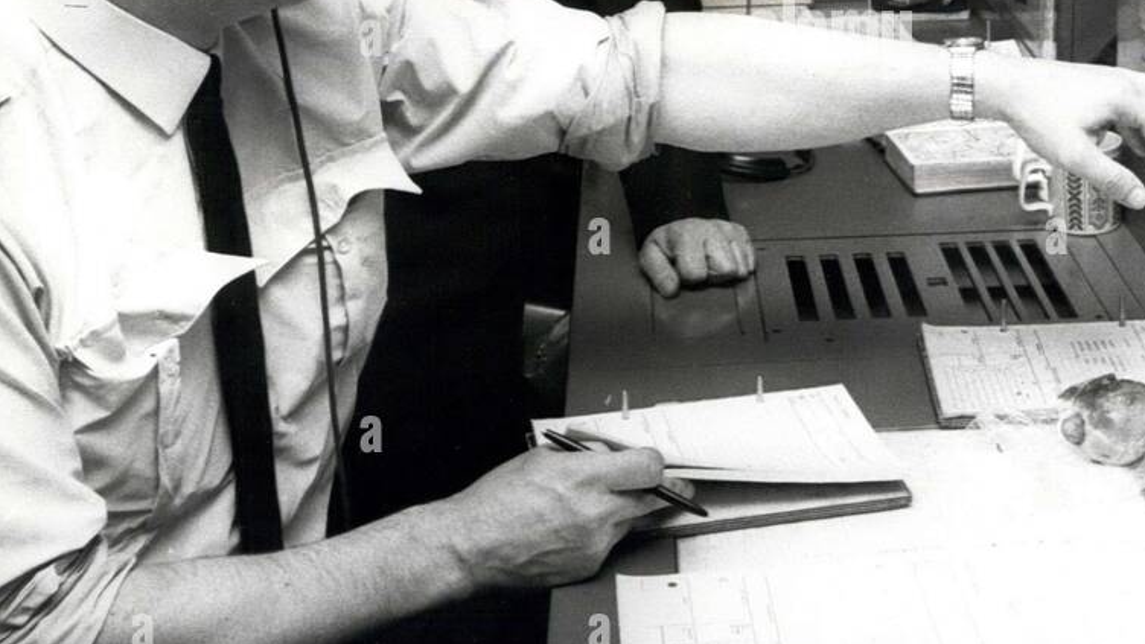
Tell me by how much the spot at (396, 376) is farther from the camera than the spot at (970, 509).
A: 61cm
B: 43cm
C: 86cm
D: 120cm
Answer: A: 61cm
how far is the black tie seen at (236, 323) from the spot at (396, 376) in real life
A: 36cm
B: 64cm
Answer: B: 64cm
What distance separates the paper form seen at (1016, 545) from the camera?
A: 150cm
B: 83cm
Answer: A: 150cm
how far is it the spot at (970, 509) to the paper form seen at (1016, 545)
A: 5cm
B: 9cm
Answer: A: 5cm
